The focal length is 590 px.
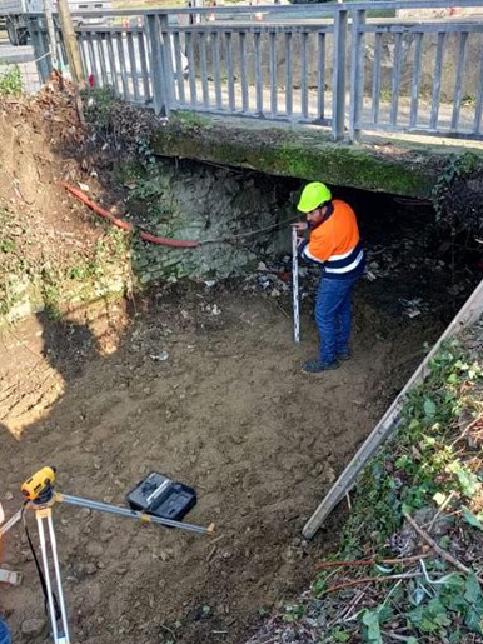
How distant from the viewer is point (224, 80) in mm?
9567

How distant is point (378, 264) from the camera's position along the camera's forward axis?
8094 mm

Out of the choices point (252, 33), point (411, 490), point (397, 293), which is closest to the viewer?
point (411, 490)

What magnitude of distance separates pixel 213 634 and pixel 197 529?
2.38ft

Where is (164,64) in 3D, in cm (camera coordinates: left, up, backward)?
(92, 310, -720)

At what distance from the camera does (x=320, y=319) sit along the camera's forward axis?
6202 mm

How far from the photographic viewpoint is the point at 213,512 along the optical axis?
4.91m

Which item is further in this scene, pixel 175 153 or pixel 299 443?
pixel 175 153

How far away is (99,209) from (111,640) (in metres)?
4.73

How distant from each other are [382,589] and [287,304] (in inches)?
205

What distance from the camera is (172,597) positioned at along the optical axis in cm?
428

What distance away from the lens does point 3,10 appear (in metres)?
17.9

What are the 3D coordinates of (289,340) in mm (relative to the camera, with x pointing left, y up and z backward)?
(-569, -222, -7001)

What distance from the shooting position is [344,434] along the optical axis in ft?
18.3

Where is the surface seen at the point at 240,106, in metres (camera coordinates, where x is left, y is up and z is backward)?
(0.01, 2.66, -7.37)

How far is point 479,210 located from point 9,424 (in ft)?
15.8

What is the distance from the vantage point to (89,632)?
13.5 ft

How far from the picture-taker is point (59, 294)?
6687mm

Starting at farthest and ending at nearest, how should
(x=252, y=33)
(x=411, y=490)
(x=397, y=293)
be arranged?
(x=397, y=293)
(x=252, y=33)
(x=411, y=490)

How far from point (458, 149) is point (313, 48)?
151 inches

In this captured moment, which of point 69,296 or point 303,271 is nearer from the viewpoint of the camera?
point 69,296

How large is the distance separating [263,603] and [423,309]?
4.29 m
